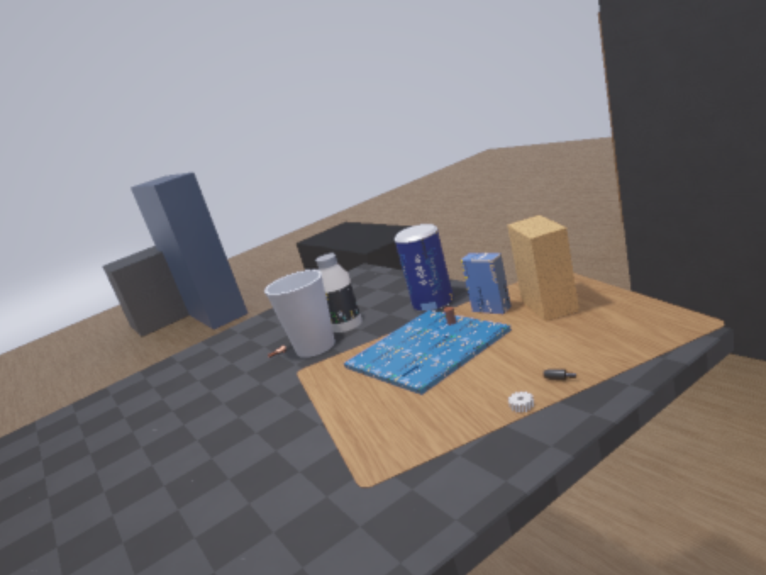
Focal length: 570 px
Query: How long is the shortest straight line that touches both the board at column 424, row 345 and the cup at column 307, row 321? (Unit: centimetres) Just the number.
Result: 8
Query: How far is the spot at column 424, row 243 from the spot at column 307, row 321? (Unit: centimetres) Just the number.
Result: 20
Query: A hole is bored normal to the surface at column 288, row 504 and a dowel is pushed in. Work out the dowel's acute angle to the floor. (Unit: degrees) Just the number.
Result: 90
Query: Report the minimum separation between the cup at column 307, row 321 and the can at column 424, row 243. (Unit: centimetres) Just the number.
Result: 12
